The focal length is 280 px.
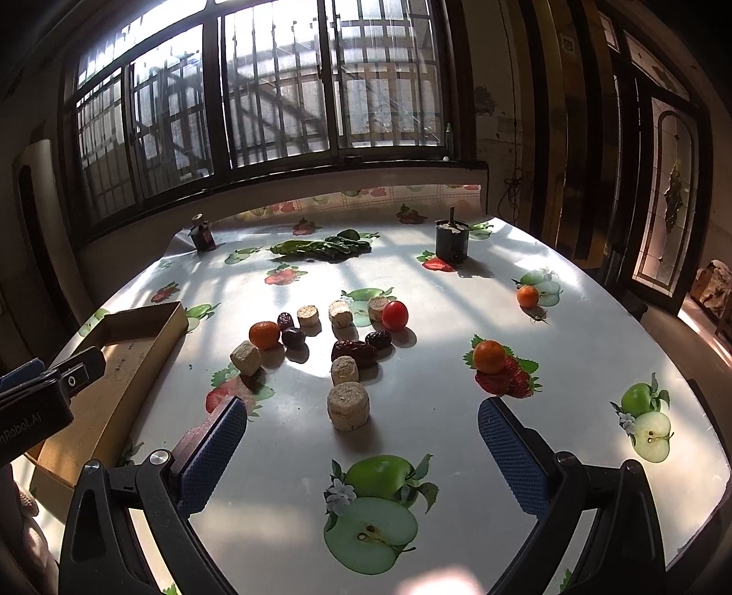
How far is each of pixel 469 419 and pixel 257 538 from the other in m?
0.185

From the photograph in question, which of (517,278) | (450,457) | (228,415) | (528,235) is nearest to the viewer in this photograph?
(228,415)

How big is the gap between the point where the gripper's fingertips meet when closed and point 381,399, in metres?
0.115

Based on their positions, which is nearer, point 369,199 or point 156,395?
point 156,395

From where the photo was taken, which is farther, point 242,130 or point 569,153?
point 242,130

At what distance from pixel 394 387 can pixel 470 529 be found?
0.142 metres

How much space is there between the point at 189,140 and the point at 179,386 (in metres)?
1.574

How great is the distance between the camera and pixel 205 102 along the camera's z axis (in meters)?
1.009

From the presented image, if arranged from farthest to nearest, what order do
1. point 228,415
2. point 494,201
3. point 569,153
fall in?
point 494,201
point 569,153
point 228,415

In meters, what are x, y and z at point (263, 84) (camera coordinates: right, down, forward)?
(-0.508, -1.201, 1.020)

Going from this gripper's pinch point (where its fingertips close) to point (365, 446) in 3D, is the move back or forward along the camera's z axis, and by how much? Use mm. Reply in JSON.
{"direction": "forward", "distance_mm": 69}

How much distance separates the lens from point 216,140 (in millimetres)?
1152

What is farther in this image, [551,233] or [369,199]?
[551,233]

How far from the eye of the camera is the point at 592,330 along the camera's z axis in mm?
257

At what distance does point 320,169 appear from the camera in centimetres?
119.2

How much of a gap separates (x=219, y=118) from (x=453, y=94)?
47.88 inches

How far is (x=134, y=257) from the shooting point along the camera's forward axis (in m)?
1.293

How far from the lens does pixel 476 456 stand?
7.05 inches

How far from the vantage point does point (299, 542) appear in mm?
136

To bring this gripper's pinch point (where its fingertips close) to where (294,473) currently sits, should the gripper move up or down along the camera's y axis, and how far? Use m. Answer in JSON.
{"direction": "down", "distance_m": 0.080}

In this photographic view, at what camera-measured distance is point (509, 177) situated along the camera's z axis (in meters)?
1.213

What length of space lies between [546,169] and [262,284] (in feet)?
4.486

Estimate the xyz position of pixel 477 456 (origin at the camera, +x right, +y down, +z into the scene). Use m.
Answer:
(0.087, 0.105, 0.179)

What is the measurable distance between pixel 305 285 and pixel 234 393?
21.5 cm

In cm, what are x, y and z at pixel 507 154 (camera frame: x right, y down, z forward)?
(76.2, -84.9, 114.8)

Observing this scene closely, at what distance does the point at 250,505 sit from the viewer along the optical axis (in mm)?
157

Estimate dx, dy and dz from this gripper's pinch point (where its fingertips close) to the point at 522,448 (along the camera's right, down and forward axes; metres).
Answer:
(0.050, 0.006, -0.058)
